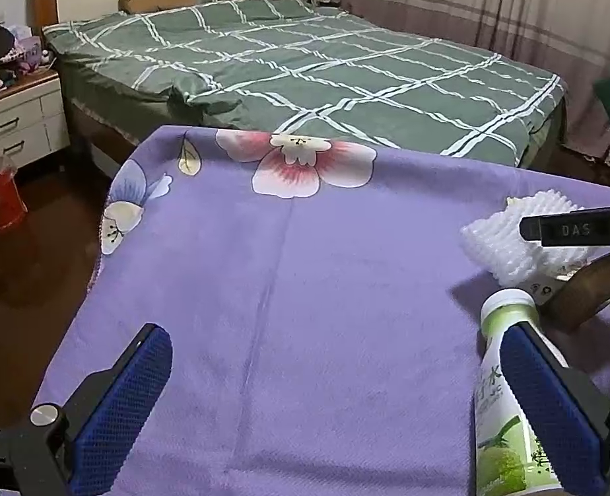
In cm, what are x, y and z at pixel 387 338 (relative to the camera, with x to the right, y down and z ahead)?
(5.4, 6.1, 26.2)

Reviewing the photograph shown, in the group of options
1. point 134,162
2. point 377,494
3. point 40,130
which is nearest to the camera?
point 377,494

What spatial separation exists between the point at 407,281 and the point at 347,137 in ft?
2.049

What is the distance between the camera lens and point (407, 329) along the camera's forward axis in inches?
10.57

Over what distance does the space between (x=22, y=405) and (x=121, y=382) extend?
115.6cm

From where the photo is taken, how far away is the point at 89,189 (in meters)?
1.618

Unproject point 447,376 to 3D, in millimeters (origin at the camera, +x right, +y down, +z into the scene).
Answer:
(90, 84, 240)

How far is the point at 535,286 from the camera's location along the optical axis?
0.901 feet

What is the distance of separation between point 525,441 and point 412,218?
24.6 cm

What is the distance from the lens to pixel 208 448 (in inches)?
7.68

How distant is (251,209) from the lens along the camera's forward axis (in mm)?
361

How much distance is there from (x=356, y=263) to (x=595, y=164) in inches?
111.83

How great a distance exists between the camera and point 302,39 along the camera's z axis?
5.567 feet

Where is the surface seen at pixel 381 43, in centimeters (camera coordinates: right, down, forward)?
(36.5, -99.8, 178.3)

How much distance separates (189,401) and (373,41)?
6.464 ft

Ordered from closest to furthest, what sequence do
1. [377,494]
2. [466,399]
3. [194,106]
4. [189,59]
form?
[377,494] → [466,399] → [194,106] → [189,59]

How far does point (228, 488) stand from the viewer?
0.178m

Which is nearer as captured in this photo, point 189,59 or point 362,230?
point 362,230

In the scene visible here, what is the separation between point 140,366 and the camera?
0.098 m

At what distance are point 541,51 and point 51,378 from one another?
3061 mm

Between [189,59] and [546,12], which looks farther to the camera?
[546,12]

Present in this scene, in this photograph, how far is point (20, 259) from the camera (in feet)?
4.157

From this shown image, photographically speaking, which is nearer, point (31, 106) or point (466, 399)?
point (466, 399)
